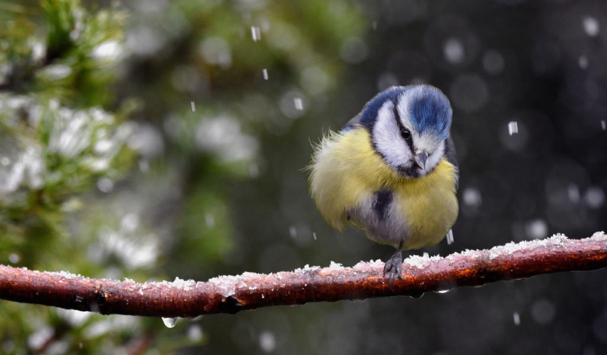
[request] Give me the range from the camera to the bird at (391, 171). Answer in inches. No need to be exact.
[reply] It's 13 in away.
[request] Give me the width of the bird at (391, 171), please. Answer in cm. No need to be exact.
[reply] Around 5 cm across.
